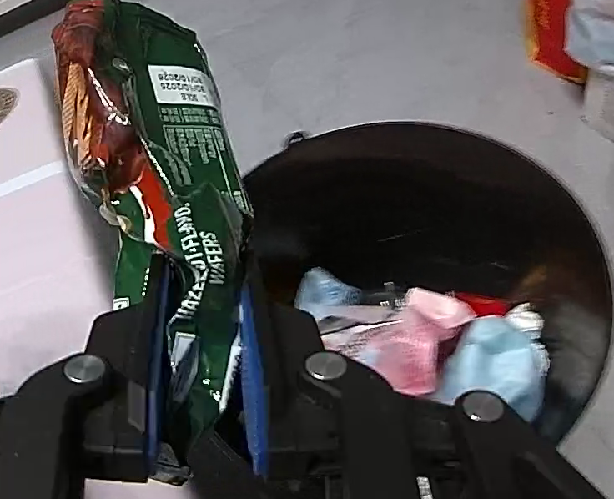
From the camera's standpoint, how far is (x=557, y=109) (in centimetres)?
92.0

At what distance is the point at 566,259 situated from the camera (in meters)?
0.268

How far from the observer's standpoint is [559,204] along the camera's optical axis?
264 millimetres

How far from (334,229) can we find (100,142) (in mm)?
243

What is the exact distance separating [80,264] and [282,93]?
0.858 metres

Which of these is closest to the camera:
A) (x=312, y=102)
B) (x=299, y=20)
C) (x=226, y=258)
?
(x=226, y=258)

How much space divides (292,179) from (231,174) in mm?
185

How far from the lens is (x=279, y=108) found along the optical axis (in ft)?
3.388

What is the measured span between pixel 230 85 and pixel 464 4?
668mm

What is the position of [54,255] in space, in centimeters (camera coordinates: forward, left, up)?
(28.8, 15.2, -0.8)

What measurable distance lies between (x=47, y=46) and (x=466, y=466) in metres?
1.704

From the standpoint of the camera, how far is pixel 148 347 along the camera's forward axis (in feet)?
0.289

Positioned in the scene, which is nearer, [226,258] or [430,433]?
[430,433]

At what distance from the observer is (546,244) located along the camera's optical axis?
0.285 meters

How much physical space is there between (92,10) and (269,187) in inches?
7.05

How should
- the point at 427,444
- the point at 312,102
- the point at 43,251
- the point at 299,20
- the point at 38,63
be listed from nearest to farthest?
the point at 427,444 < the point at 43,251 < the point at 38,63 < the point at 312,102 < the point at 299,20

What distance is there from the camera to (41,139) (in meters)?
0.365

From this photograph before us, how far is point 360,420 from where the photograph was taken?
7.4 centimetres

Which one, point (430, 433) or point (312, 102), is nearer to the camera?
point (430, 433)

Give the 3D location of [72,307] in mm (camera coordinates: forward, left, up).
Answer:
(263, 127, -36)

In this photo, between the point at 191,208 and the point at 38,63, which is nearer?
the point at 191,208

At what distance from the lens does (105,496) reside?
199 millimetres

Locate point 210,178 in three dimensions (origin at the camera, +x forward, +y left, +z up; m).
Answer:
(0.120, 0.023, 0.017)
